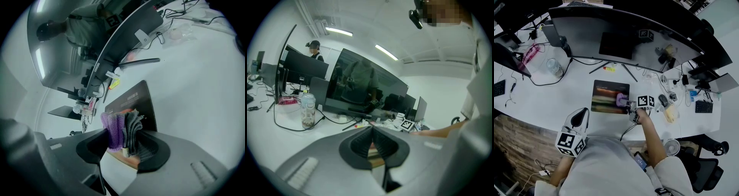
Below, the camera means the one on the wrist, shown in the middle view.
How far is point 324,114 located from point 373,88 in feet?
1.416

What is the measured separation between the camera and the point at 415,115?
694 mm

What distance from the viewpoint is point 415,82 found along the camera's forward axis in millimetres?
2457

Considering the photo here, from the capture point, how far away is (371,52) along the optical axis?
2646mm

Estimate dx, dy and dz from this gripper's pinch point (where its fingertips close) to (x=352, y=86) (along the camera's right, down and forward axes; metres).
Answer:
(-0.114, -0.118, 0.220)

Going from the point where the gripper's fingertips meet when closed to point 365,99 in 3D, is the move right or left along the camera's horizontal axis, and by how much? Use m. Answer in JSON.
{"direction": "left", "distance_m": 0.043}

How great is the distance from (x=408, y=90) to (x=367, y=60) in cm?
309.0

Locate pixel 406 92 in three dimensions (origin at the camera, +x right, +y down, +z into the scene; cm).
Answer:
(35.7, -5.2, 52.3)

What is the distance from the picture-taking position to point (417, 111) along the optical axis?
689 mm

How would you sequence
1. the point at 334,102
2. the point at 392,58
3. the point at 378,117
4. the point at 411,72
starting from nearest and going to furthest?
the point at 334,102 < the point at 378,117 < the point at 411,72 < the point at 392,58

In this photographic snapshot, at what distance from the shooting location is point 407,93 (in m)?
2.708

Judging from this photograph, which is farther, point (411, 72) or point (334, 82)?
point (411, 72)

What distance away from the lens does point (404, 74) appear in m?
3.165

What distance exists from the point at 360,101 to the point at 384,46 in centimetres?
351.6

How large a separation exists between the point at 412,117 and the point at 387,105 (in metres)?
0.805

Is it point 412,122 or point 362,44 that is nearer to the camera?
point 412,122

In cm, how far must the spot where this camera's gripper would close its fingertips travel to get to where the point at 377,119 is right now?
52.3

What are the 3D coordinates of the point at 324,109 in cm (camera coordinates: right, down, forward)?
(-39.0, 10.2, 40.7)

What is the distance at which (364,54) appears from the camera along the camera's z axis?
101.17 inches

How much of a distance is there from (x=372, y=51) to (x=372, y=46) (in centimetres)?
29.8

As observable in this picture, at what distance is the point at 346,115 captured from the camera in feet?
1.552

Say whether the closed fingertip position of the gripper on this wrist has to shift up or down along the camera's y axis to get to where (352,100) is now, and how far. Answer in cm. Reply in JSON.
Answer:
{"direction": "up", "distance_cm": 3.6}

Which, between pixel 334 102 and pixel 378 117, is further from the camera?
pixel 378 117

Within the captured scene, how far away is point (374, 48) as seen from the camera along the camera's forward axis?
103.71 inches

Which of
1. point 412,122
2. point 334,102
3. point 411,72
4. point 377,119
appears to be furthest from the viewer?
point 411,72

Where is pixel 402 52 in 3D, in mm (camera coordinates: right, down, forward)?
(1674, -2417, 2375)

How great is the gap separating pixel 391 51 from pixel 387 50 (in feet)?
3.094
